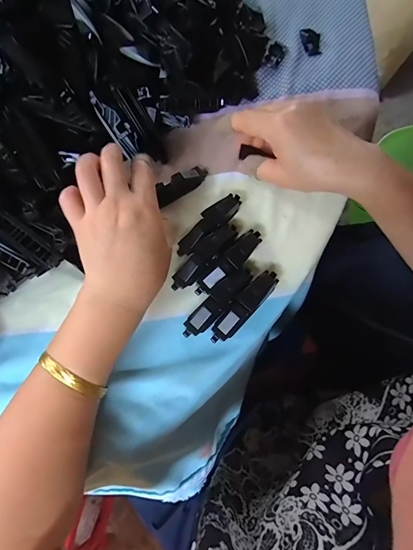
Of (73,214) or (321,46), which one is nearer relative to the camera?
(73,214)

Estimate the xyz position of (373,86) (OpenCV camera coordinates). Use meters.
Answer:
(0.193, -0.218, 0.391)

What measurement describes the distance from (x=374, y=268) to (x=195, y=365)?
243 mm

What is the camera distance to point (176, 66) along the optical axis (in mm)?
332

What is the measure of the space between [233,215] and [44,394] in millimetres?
218

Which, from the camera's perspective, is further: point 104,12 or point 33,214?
point 104,12

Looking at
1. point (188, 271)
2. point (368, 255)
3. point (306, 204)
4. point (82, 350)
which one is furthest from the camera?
point (368, 255)

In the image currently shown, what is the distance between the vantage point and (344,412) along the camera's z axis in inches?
15.07

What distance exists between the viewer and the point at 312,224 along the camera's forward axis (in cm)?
33.5

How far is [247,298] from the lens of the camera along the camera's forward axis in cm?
28.8

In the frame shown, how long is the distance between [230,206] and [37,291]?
19.7 cm

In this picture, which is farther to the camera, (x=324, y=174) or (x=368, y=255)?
(x=368, y=255)

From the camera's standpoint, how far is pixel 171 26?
346 millimetres

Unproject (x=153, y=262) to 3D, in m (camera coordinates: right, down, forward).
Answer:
(-0.040, -0.009, 0.255)

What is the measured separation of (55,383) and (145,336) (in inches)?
3.48

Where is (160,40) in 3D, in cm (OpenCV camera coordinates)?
(-4.7, -23.8, 34.2)

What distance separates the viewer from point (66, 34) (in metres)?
0.321

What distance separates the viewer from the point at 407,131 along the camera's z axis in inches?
39.21

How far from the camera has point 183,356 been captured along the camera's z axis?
290 mm

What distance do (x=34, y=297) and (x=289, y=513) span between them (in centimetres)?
27.1

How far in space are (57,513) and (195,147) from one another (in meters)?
0.340

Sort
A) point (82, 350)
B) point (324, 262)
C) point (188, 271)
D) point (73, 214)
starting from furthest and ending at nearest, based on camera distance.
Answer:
point (324, 262), point (188, 271), point (73, 214), point (82, 350)

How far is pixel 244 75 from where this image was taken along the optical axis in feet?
1.284
